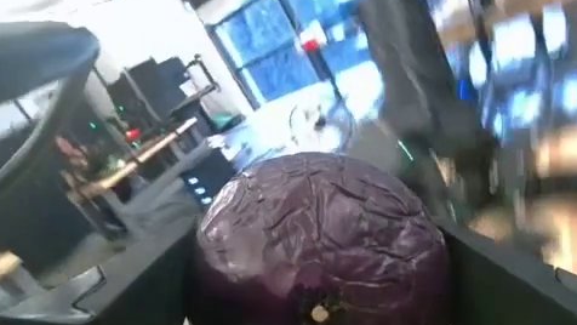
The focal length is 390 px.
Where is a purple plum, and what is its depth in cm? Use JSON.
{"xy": [320, 262], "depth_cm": 7.8}
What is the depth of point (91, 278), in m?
0.068
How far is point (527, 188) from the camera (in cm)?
58.6
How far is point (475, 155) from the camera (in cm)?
55.2
